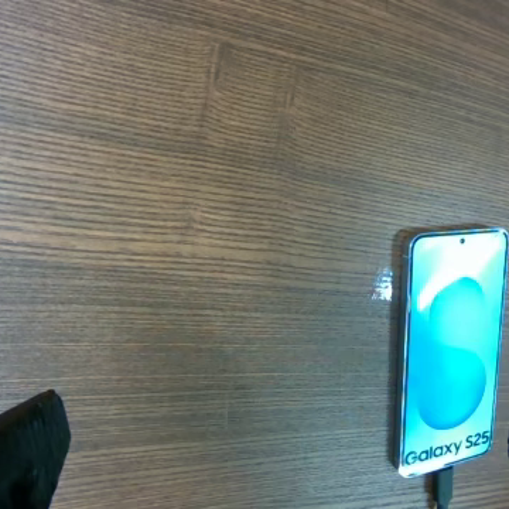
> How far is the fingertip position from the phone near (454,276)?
0.19 m.
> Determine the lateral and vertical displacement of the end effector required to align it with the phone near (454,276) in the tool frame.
Right: 0.09 m and down: 0.05 m.
